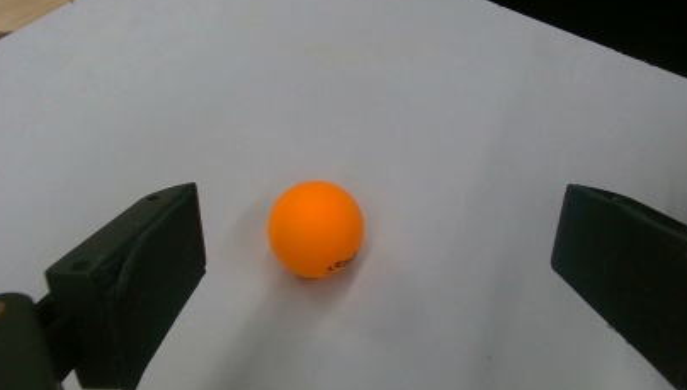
how far away is point (24, 186) from the camera in this shot
Answer in centimetres. Leave out the unit.
16.5
What depth does the camera see the ball located at (315, 227) at in centimetres? Leave out the unit.
13.9
How far is point (386, 97) from me, looking through this camera in centimetres? Leave out the unit.
22.9
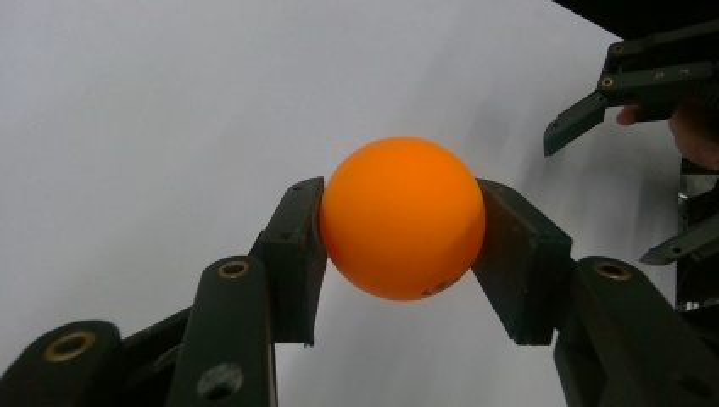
how far away is point (518, 292) from the camera in this shot
Answer in centimetres. Leave out the unit.
7.9
What depth does the camera see the ball located at (402, 219) at in centimetres? Leave out the unit.
8.4
How far is point (168, 90) from me, looking through this camera in centimetres? Leave out the unit.
22.1
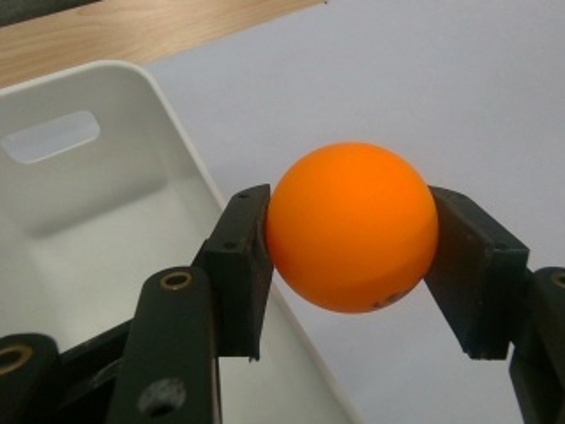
how far away is the orange ball located at (352, 227) from the camera in this shot
Answer in centimetres. Leave out the unit.
8.3
What depth does the camera see point (308, 329) at in centimetres? Leave out the unit.
22.9
How far is point (558, 129) from me, looking through this camera in centimetres? Leave out the unit.
30.8
